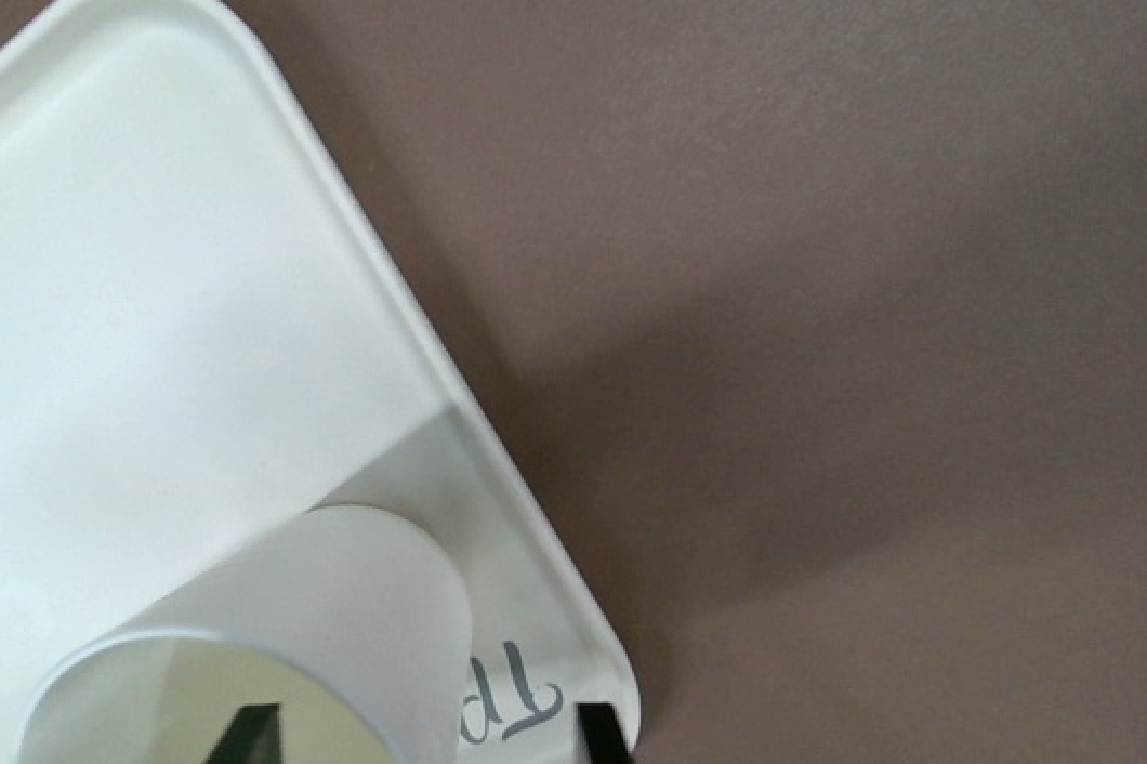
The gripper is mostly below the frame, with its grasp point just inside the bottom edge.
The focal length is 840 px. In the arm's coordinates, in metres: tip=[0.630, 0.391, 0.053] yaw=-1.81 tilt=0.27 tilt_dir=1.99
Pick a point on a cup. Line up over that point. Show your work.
Cup: pixel (334, 622)
Where the gripper would land: (454, 675)
Error right in the picture ~ -0.012 m
Error up in the picture ~ 0.031 m
Picture right, in the arm's axes = (cos(yaw), sin(yaw)) = (cos(-1.81), sin(-1.81)) = (-0.237, -0.972)
Picture up, in the arm's axes = (-sin(yaw), cos(yaw)) = (0.972, -0.237)
Move = error right * picture right + error up * picture up = -0.012 * (-0.237, -0.972) + 0.031 * (0.972, -0.237) = (0.033, 0.004) m
Goal = tip + move = (0.630, 0.391) + (0.033, 0.004) = (0.663, 0.395) m
Distance to move = sqrt(0.033**2 + 0.004**2) = 0.033 m
Lined up before the move (within 0.02 m)? 0.033 >= 0.02, so no
